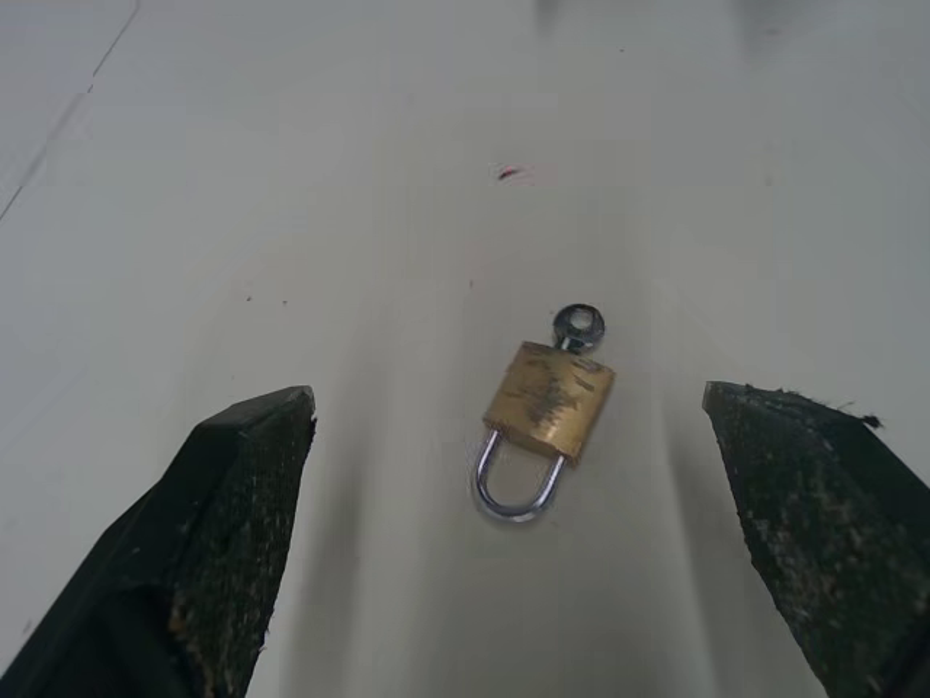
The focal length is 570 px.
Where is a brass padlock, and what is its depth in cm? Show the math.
Position in the image: (554, 391)
Opposite edges: (492, 515), (595, 310)
Apparent size = √((595 − 492)² + (515 − 310)²) = 229 px
Real size ≈ 5.6 cm
Depth = focal length × real size / apparent size = 570 × 5.6 / 229 = 13.9 cm
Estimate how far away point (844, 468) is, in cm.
6.6
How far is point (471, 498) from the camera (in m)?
0.129
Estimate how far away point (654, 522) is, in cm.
11.7
